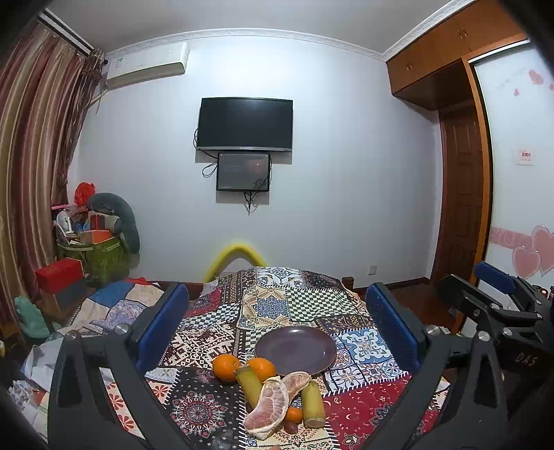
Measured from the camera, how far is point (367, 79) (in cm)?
160.9

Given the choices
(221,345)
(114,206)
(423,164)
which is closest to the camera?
(221,345)

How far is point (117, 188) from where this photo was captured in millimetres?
1455

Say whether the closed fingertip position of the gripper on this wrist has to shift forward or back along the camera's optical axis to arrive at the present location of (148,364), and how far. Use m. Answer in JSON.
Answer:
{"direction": "back", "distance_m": 0.070}

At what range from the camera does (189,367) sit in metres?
0.352

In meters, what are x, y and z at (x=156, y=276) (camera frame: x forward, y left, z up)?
(1.625, 1.071, -0.469)

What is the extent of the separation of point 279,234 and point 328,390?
4.704 feet

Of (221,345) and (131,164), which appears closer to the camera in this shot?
(221,345)

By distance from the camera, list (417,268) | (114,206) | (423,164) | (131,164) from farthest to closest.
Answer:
(417,268), (423,164), (131,164), (114,206)

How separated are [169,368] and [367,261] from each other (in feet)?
6.274

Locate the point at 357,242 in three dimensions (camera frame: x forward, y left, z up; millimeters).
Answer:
(1845, -725, -171)

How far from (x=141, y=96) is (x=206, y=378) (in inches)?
82.36

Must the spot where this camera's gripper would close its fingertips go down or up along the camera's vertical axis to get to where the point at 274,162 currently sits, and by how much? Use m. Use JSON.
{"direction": "up", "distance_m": 0.514}

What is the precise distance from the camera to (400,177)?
71.09 inches

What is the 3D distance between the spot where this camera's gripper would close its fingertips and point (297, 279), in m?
0.787

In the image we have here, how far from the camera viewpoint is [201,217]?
161.7cm

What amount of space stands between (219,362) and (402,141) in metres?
2.252

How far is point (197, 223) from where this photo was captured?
1619mm

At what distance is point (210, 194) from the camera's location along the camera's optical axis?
1.601m

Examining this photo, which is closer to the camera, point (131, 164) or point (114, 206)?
point (114, 206)

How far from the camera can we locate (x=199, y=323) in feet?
1.909

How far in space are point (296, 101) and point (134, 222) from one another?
168.0cm

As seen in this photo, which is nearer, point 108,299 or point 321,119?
point 108,299

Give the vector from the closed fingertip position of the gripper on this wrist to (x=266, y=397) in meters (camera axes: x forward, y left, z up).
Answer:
(0.128, 0.017, -0.247)

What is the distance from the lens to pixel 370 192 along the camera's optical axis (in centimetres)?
178.4

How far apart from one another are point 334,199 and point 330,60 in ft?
4.447

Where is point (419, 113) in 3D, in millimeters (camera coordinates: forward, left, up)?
(1736, -1566, 1219)
